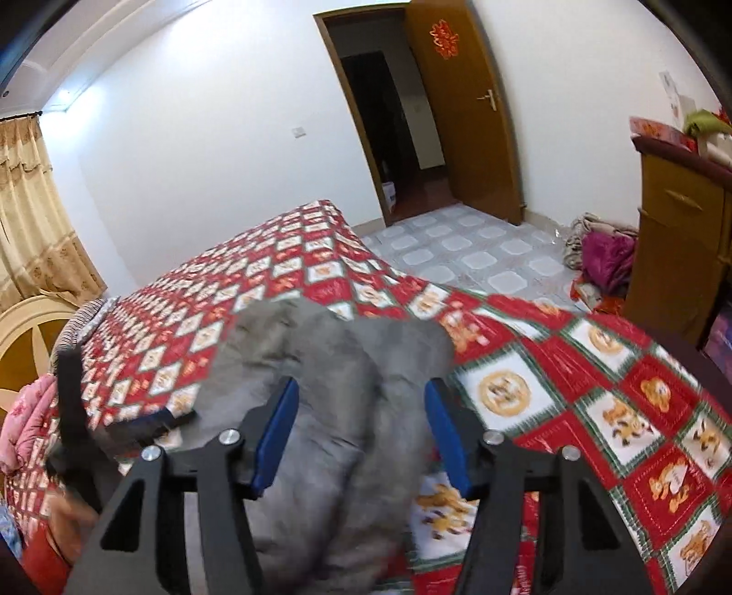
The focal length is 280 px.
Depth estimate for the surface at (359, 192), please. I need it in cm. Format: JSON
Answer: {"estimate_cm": 217.0}
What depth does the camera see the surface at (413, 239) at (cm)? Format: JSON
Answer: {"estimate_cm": 200.5}
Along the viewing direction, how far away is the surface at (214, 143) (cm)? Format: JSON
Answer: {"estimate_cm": 164.9}
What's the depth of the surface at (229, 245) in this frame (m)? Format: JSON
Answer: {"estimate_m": 1.217}
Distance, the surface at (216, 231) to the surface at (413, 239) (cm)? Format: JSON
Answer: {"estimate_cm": 156.1}
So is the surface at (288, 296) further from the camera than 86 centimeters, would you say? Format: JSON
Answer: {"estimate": false}
